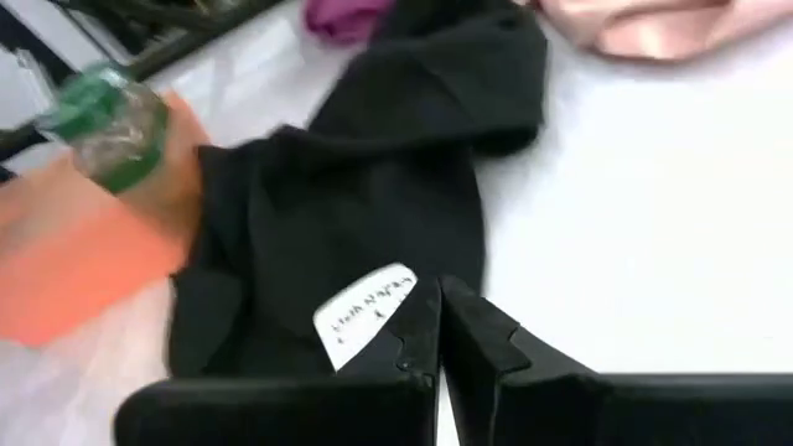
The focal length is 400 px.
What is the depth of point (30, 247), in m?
0.246
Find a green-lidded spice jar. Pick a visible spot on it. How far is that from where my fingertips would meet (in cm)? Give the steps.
Where the fingertips would meet: at (443, 292), depth ≈ 10.9 cm
Green-lidded spice jar: at (105, 118), depth ≈ 22.9 cm
Forward = object depth - fingertip depth = 22.9 - 10.9 = 12.0 cm
Right of the fingertips ≈ -18.2 cm
Down from the fingertips ≈ -7.9 cm
Distance = sqrt(forward^2 + right^2 + down^2) = sqrt(12.0^2 + (-18.2)^2 + (-7.9)^2) = 23.2 cm
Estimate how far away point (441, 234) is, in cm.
19.4
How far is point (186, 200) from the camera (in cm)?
25.7
